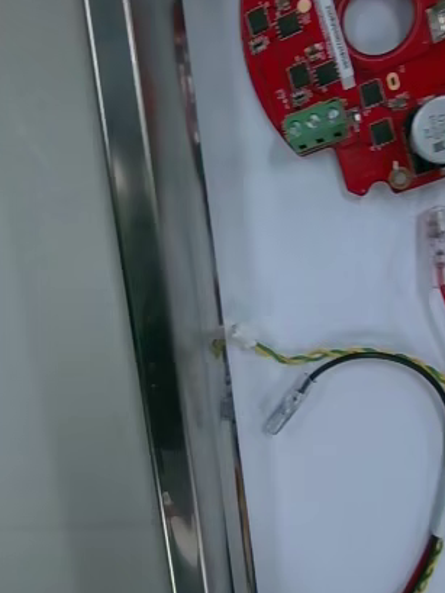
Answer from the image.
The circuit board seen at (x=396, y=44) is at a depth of 16.4 centimetres.
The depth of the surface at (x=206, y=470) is 16.8 centimetres.
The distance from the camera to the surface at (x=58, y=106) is 17.9 centimetres.
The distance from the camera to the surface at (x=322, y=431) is 18.4 centimetres.
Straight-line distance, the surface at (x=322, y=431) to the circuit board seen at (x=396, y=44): 11.5 centimetres.
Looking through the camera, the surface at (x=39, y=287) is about 18.7 centimetres away.
